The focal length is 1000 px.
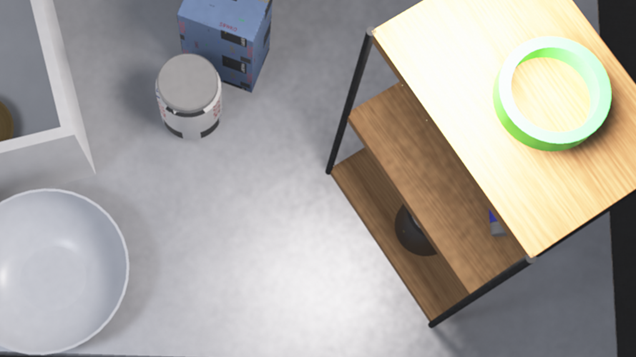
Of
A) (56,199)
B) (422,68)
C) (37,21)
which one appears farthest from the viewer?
(56,199)

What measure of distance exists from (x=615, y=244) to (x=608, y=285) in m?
0.712

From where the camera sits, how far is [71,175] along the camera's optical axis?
1247 millimetres

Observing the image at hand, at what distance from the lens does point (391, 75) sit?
134.1 cm

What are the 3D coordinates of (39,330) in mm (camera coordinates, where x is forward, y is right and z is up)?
(1205, -337, -184)

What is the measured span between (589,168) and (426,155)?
251 millimetres

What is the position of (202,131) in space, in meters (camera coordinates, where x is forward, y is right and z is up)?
(1.266, -0.146, 0.060)

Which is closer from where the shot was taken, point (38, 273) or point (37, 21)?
point (37, 21)

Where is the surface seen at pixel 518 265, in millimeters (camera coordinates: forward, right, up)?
(843, 170, -74)

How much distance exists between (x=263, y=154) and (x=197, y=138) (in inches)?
3.48

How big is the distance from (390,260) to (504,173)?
0.439 m

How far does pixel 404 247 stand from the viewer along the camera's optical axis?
1.255 meters

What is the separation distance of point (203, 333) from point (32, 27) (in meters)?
0.466

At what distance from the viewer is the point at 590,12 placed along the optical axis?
4.551 ft

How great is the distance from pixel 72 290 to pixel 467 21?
2.056ft

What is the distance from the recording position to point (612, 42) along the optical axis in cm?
208.0

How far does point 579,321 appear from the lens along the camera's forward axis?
1270 millimetres

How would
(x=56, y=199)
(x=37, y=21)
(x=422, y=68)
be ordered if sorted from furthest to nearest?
(x=56, y=199), (x=37, y=21), (x=422, y=68)

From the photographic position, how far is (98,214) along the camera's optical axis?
1.214 meters

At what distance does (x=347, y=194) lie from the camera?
1.277 m

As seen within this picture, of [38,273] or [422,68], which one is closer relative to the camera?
[422,68]

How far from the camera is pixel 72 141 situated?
1.132m
